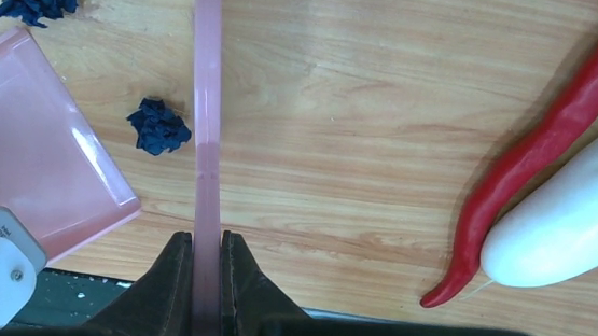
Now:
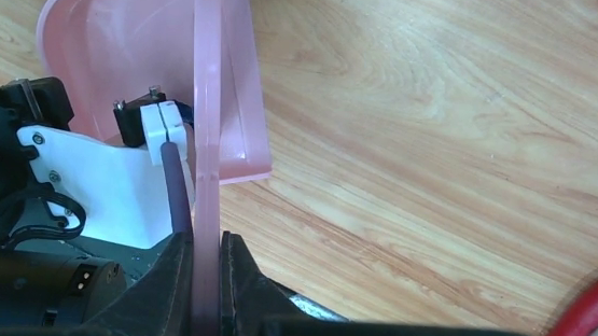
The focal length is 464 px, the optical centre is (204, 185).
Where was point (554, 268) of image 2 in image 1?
[430, 198]
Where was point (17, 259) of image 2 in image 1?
moved
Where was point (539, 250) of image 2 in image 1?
[410, 186]
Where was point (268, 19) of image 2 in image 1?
[91, 66]
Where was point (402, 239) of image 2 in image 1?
[293, 217]
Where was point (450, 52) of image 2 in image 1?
[255, 43]
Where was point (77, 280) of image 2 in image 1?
moved
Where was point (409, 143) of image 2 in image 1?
[259, 132]
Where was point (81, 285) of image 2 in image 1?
moved
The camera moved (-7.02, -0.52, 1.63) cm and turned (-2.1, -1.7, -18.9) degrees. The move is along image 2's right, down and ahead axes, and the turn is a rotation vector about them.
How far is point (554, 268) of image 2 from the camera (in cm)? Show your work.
Same point in image 1: (430, 198)
Lens distortion: small
Without the rotation = (430, 198) rotated by (2.1, 1.7, 18.9) degrees = (432, 257)
Disparity in x = 432 - 554 = -122 px
Pixels from centre = 432 - 204 = 228 px
Depth = (focal length · move right - pixels from centre · move ahead) / disparity = (464 · (-7.02) - 228 · 1.63) / (-122) = (-3257.28 - 371.64) / (-122) = -3628.92 / (-122) = 29.7 cm
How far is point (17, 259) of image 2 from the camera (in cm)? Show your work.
Same point in image 1: it moved, so can't triangulate
Depth by eye ≈ 14.2 cm
